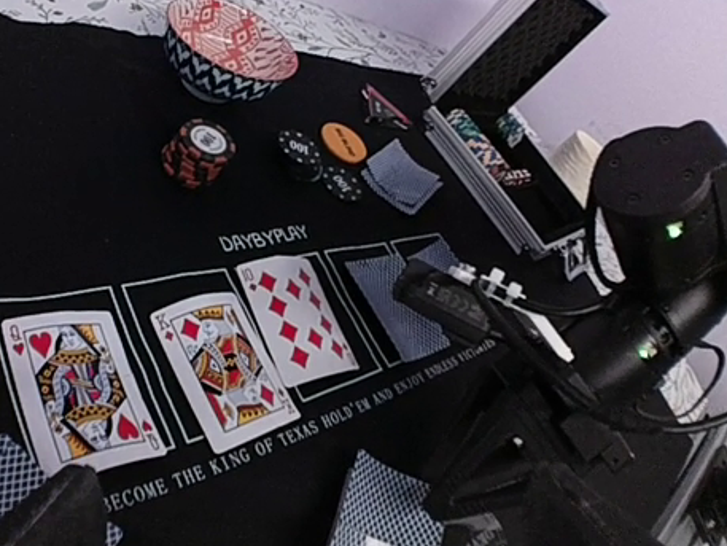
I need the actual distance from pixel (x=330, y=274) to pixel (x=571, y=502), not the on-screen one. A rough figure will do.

Estimated: 31 centimetres.

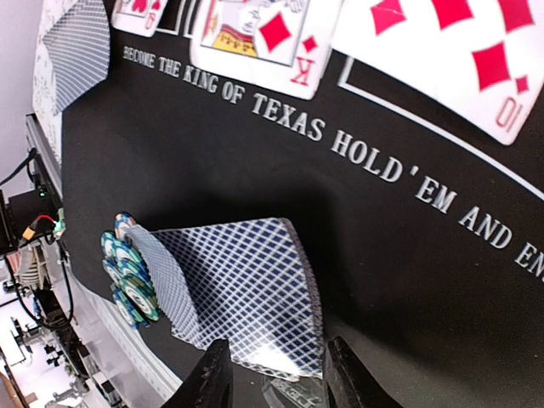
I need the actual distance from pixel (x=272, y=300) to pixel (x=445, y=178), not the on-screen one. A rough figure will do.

Estimated: 7 centimetres.

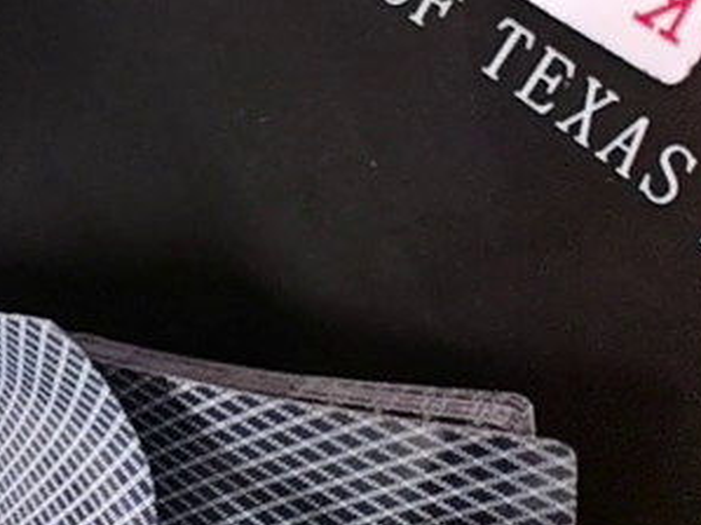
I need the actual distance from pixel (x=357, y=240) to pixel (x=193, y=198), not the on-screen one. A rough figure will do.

Estimated: 3 centimetres.

